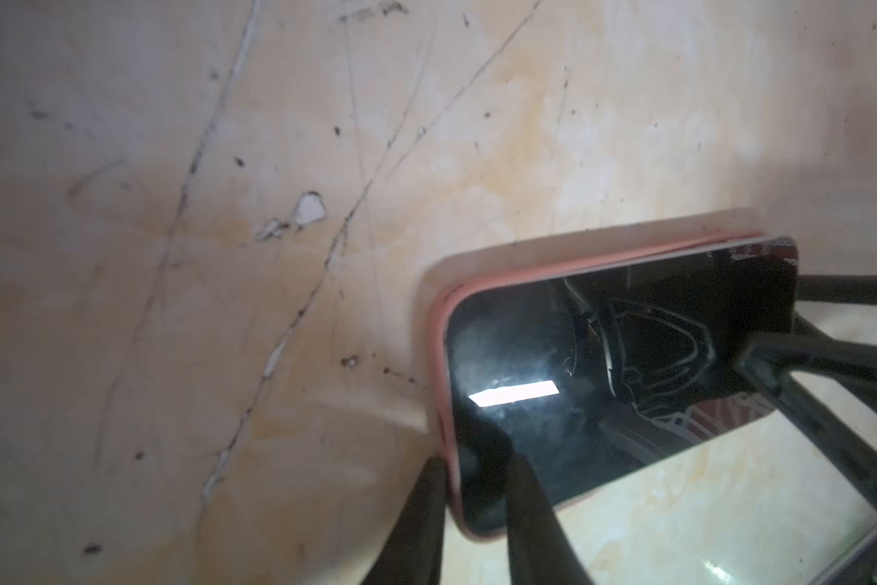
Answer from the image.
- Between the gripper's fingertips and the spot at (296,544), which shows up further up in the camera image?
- the gripper's fingertips
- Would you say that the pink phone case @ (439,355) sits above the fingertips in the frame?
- yes
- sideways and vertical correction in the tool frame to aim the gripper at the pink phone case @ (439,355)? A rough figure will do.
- 0.01 m left and 0.03 m up
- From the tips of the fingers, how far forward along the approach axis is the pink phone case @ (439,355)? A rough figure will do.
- 0.01 m
